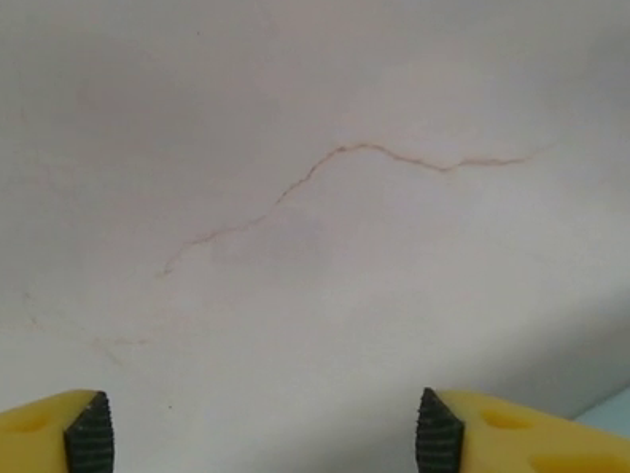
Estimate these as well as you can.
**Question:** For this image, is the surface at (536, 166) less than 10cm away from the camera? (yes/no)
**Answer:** No.

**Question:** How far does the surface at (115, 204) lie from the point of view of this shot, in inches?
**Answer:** 6.2in.

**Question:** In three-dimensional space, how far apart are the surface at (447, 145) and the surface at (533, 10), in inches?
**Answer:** 2.5in.

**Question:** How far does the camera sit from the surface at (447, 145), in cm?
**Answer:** 20.4cm.

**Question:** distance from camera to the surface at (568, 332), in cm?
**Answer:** 22.0cm.

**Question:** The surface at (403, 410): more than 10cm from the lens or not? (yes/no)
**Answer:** Yes.

